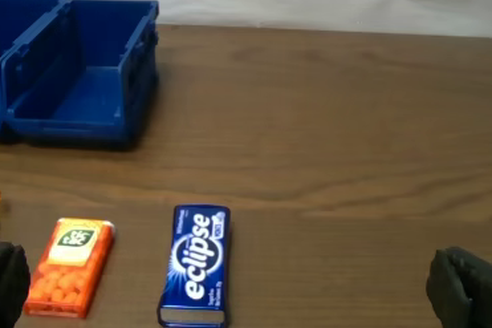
**Question:** Report the longest visible dimension of the orange box at 65,278. Roughly is fine.
**Answer:** 6 cm

